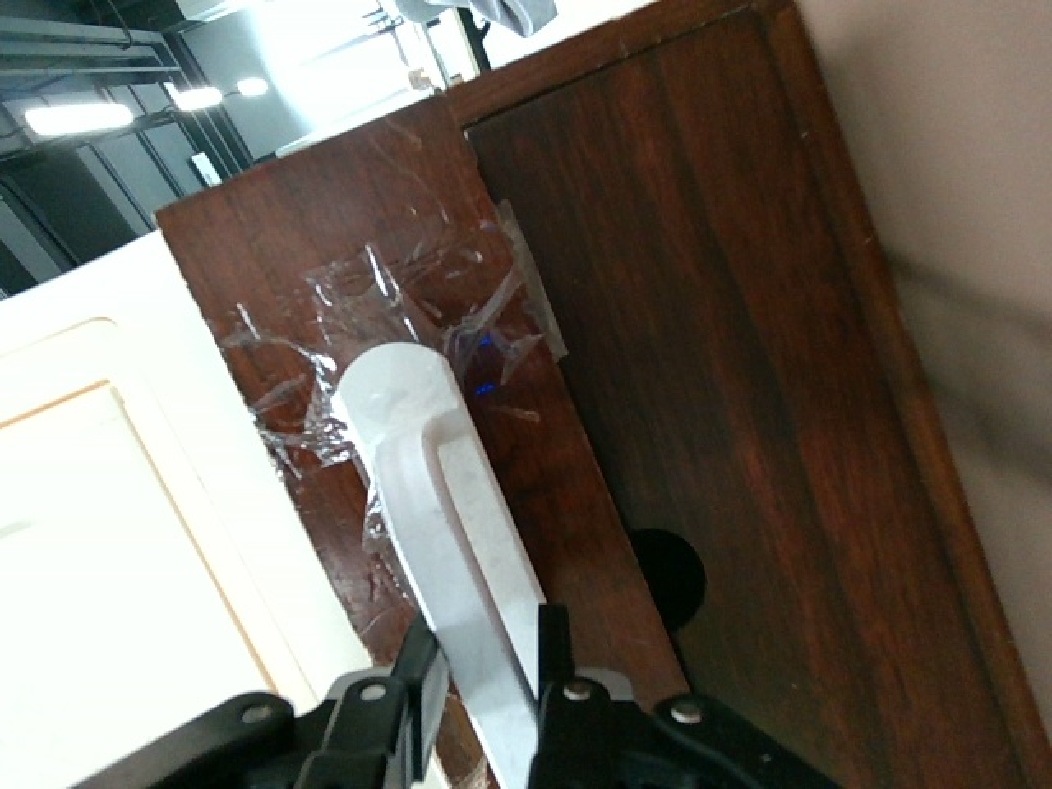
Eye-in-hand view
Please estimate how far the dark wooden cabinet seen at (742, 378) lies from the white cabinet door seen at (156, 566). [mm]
About 218mm apart.
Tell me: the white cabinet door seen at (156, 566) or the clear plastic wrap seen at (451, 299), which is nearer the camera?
The clear plastic wrap, I think.
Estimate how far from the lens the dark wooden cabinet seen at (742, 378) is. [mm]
Roughly 224mm from the viewpoint.
